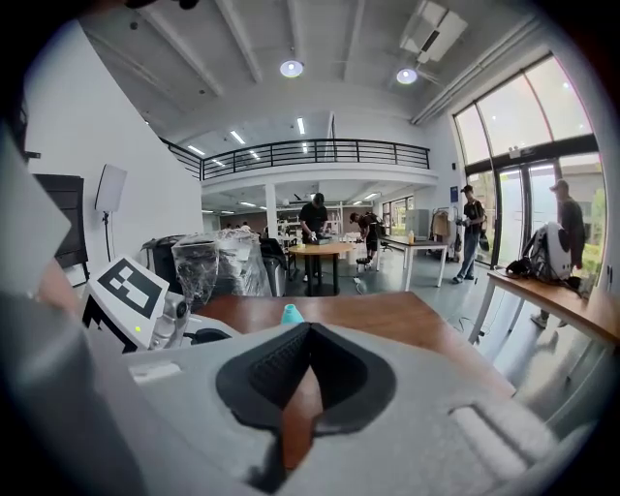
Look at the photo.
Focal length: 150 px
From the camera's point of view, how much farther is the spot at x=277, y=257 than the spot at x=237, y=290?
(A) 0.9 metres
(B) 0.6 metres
(A)
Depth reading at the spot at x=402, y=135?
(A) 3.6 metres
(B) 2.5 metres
(A)
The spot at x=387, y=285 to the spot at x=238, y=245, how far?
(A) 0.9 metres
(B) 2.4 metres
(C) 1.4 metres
(B)
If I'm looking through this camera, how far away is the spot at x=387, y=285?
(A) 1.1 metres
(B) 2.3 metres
(B)
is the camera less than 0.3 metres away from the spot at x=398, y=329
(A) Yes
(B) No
(B)
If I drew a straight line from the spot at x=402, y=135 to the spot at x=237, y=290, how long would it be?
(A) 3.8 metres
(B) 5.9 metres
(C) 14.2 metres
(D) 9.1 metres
(B)
